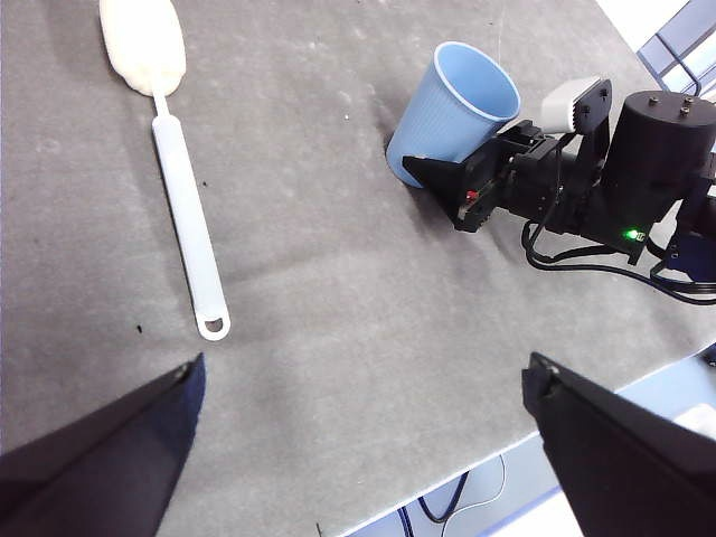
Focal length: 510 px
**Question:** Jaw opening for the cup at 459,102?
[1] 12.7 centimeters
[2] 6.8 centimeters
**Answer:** [2] 6.8 centimeters

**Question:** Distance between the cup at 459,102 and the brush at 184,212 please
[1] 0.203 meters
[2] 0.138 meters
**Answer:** [1] 0.203 meters

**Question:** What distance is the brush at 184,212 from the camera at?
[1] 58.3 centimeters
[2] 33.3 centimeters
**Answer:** [2] 33.3 centimeters

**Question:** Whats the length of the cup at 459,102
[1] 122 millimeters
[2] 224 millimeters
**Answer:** [1] 122 millimeters

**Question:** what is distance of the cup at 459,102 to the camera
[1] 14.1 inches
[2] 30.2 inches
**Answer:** [1] 14.1 inches

